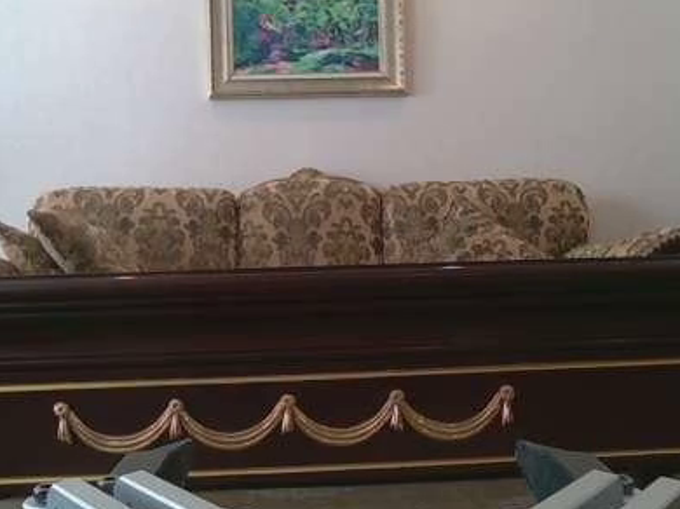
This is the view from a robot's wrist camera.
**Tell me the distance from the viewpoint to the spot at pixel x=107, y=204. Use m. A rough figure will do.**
Approximately 2.30 m.

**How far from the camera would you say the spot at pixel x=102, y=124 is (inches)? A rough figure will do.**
102 in or so.

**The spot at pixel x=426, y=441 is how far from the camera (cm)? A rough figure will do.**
That's 62 cm.

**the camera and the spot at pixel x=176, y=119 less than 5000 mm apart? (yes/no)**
yes

